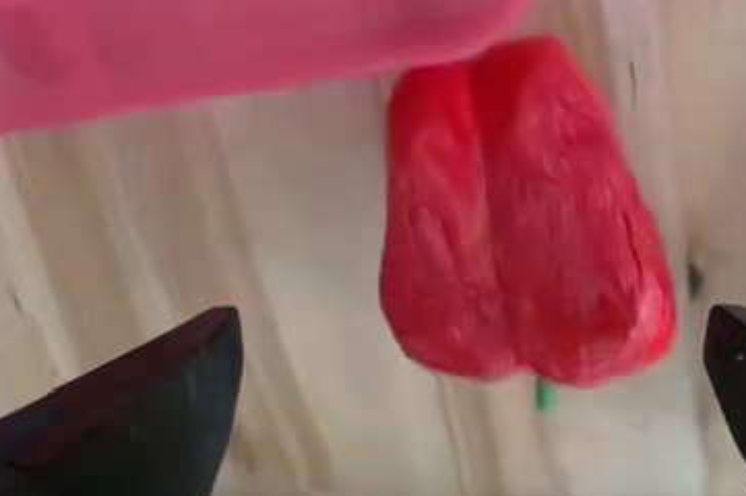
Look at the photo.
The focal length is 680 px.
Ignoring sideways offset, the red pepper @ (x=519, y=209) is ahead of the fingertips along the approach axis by 2.9 centimeters.
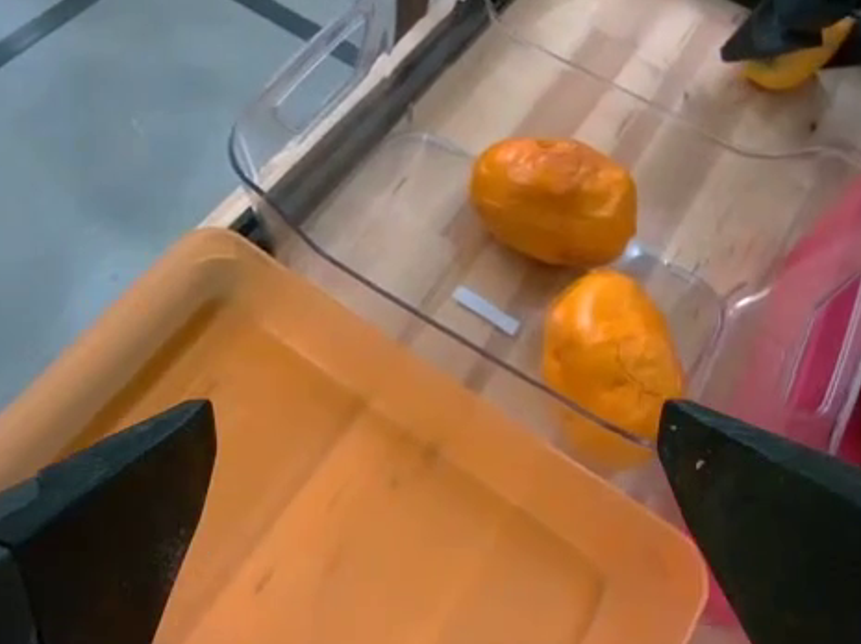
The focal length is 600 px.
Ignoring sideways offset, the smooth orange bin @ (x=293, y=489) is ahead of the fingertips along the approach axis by 14.5 centimeters.
